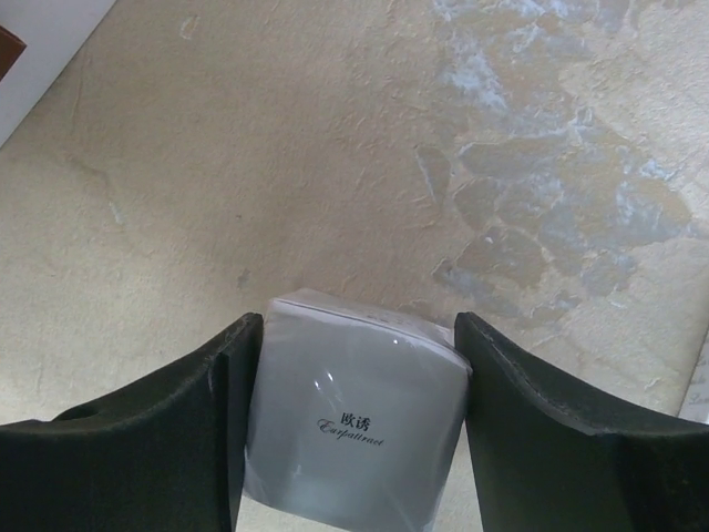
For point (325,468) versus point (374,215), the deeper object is point (374,215).
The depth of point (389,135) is 17.0 cm.
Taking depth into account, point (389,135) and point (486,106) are 3.5 cm apart.
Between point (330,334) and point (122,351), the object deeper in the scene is point (122,351).
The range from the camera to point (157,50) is 17.6 cm.
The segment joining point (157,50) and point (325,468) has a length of 15.4 cm.
